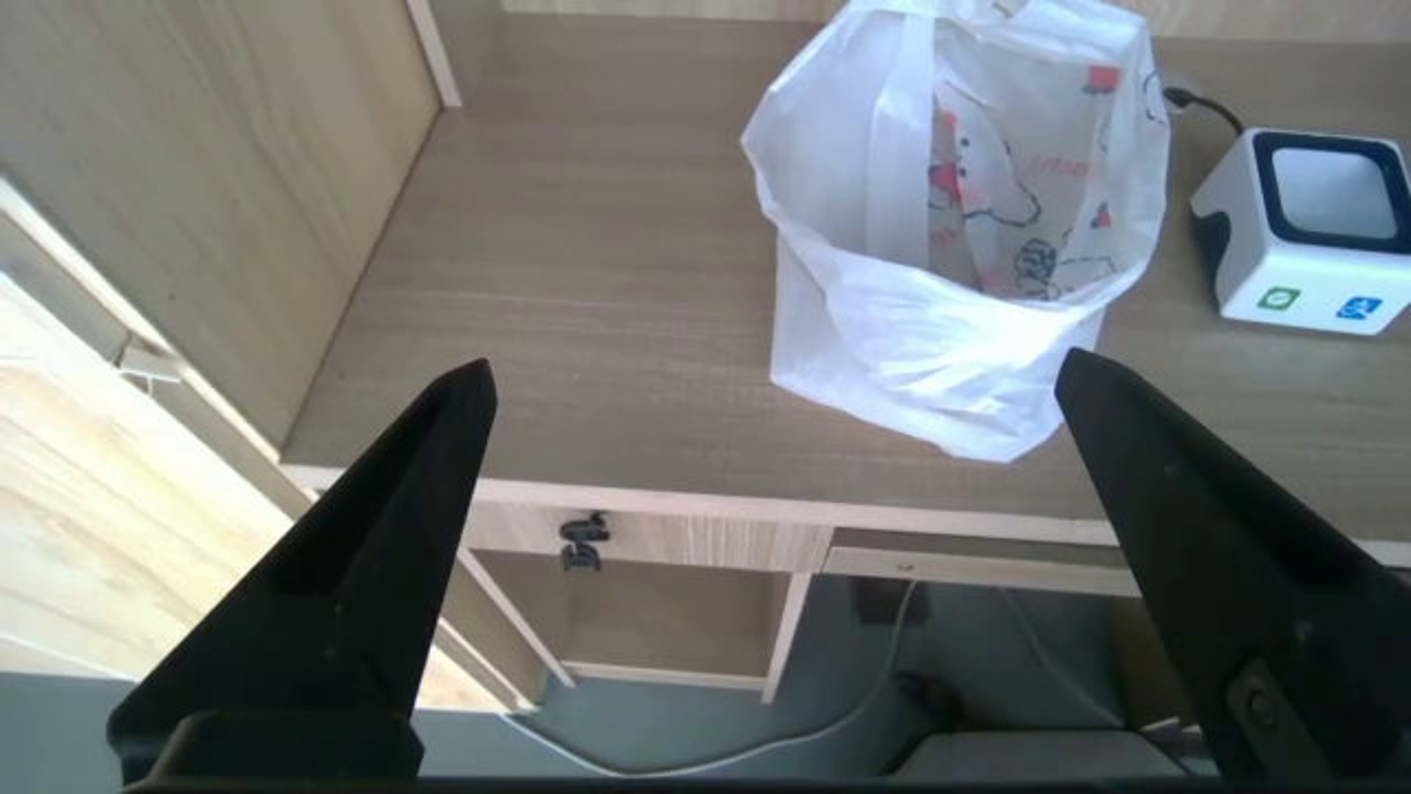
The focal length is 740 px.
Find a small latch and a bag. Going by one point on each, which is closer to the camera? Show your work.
Small latch: pixel (585, 530), depth ≈ 42.5 cm
Bag: pixel (957, 140), depth ≈ 50.5 cm
Compare the depths: 42.5 < 50.5
Closer: small latch
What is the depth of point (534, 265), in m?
0.475
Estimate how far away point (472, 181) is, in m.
0.519
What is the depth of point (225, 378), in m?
0.360
